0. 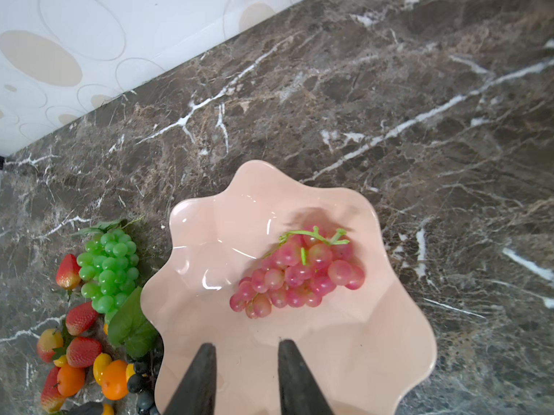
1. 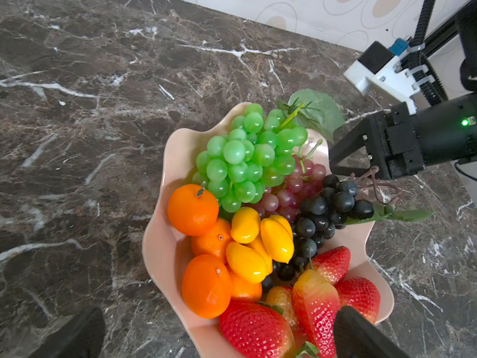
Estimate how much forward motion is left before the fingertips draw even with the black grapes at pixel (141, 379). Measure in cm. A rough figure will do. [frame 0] roughly 11 centimeters
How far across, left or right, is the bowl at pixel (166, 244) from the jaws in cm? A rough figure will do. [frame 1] 4 centimeters to the left
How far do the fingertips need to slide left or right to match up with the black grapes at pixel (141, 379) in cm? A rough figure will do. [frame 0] 12 centimeters to the left
